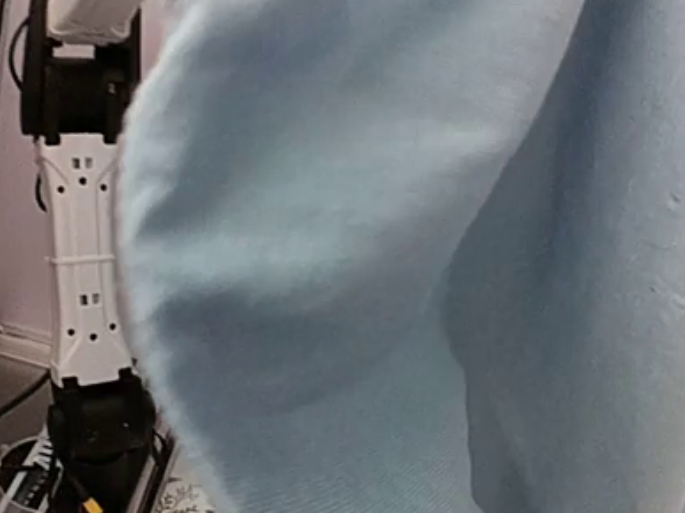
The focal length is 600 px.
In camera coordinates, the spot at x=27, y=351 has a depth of 67.0 cm.
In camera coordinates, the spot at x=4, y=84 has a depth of 58.6 cm.
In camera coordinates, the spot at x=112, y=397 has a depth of 44.7 cm.
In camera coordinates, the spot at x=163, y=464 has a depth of 57.6 cm.
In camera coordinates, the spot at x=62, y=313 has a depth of 42.6 cm.
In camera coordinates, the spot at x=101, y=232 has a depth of 43.7 cm.
